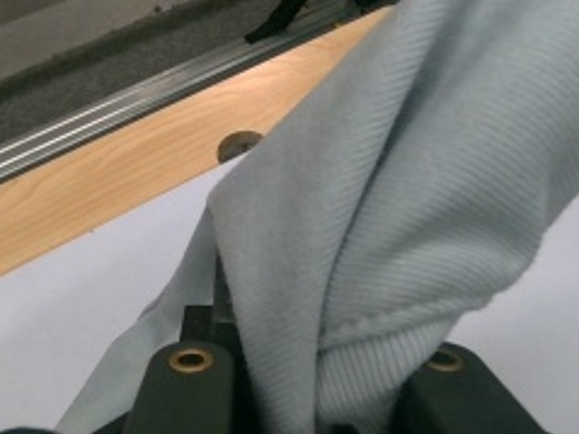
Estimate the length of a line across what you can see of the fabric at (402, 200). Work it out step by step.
True span ≈ 4.0 cm
Edges: (291, 116), (511, 283)
Span in pixels = sqrt((511 - 291)^2 + (283 - 116)^2) = 276 px
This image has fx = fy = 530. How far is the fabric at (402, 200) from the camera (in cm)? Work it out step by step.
Depth = focal length * true span / span in pixels = 530 * 4.0 / 276 = 7.7 cm
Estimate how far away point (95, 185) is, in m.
0.44
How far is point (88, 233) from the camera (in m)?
0.39
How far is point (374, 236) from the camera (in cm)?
7.0
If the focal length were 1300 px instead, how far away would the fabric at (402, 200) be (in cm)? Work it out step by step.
Depth = focal length * true span / span in pixels = 1300 * 4.0 / 276 = 18.8 cm
